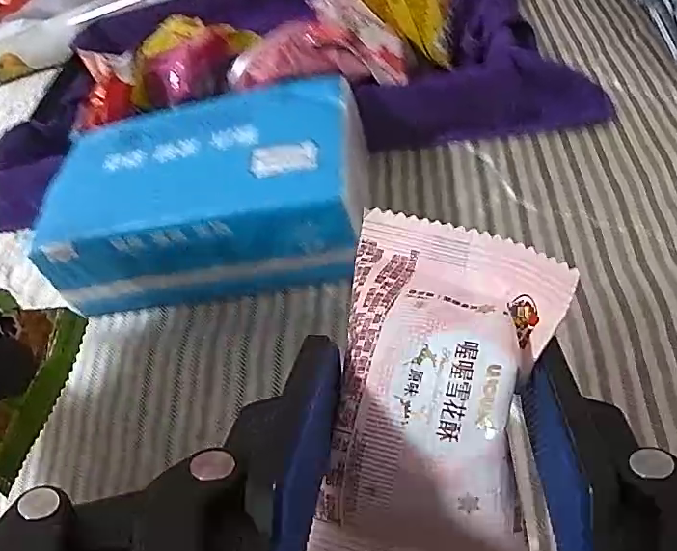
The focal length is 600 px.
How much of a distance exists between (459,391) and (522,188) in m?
0.193

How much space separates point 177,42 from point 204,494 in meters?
0.328

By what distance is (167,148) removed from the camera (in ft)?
0.861

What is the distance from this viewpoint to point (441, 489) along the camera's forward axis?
0.107 meters

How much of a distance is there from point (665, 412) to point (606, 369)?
0.030m

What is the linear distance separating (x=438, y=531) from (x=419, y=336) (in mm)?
39

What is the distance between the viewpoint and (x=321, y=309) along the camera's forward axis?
0.862 feet

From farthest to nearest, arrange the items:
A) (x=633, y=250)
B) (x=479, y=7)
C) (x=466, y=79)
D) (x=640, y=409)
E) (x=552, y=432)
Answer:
(x=479, y=7)
(x=466, y=79)
(x=633, y=250)
(x=640, y=409)
(x=552, y=432)

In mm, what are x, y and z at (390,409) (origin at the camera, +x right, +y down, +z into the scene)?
(9, 26, 111)

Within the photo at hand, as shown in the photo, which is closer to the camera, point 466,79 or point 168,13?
point 466,79

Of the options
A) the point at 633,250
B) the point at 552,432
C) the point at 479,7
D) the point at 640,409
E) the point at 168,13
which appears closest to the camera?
the point at 552,432

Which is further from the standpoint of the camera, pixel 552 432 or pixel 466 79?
pixel 466 79

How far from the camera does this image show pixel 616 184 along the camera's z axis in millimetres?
263

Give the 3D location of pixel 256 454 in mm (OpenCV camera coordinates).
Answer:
(-13, 27, 87)

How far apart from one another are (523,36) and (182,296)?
0.774ft

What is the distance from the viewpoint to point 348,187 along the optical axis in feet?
0.753

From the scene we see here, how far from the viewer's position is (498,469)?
0.345 ft

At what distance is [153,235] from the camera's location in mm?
242

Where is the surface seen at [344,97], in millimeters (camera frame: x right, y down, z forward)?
(2, -80, 262)

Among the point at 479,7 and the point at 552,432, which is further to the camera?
the point at 479,7

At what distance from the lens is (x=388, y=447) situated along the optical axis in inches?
4.34

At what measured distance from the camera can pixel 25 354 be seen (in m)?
0.177

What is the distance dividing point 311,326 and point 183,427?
0.233ft
